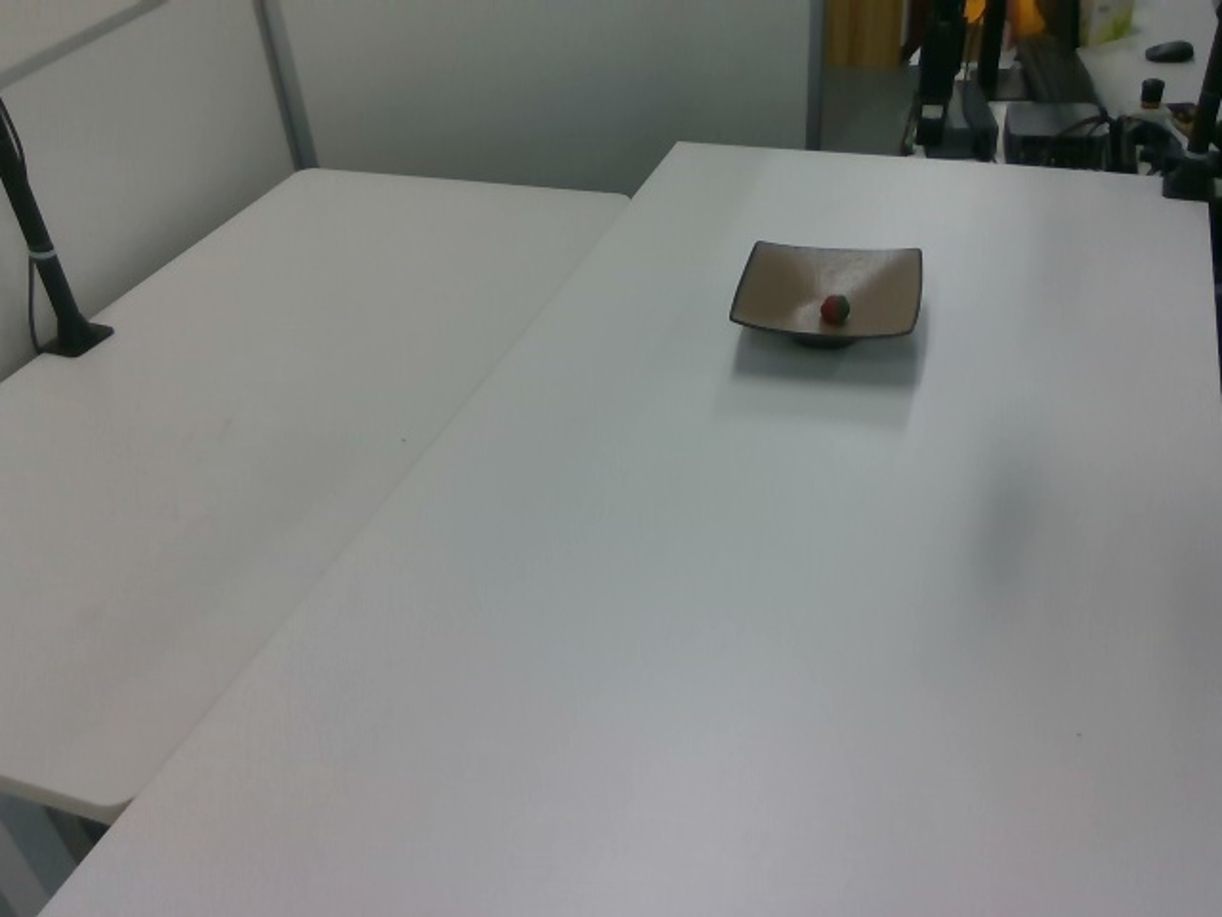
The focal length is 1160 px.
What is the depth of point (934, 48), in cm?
94.0
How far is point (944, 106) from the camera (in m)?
0.98
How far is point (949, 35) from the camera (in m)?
0.93
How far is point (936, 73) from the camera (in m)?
0.98
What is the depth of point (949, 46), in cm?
93.6
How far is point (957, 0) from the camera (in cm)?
94.6
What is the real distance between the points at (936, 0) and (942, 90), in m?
0.07
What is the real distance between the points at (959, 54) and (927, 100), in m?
0.05
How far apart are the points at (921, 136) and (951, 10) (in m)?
0.10
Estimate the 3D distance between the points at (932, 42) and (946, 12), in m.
0.04
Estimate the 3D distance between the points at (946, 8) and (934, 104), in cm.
7.5
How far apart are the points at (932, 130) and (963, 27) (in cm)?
8.6
